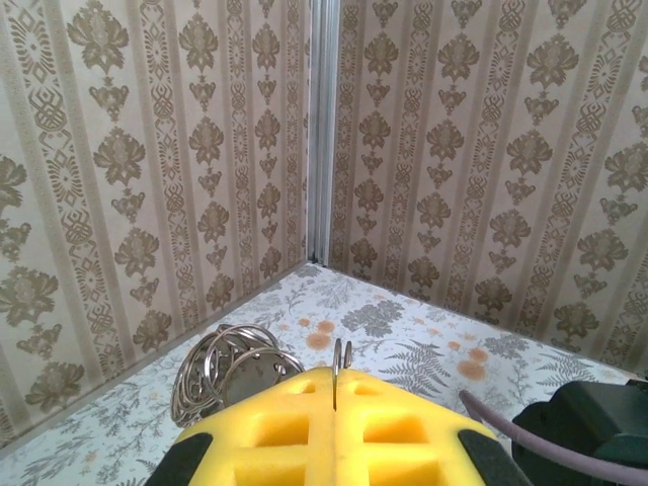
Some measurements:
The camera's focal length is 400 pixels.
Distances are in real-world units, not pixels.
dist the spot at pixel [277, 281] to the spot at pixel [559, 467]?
about 0.638 m
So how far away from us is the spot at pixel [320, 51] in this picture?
about 0.752 m
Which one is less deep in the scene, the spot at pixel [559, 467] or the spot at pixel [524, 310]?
the spot at pixel [559, 467]
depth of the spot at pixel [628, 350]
about 0.655 m
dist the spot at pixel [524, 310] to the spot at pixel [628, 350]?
about 0.166 m
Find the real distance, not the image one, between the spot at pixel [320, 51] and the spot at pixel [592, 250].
about 0.597 m
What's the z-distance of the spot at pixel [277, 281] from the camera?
about 0.802 m
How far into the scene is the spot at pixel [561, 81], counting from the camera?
about 0.584 m
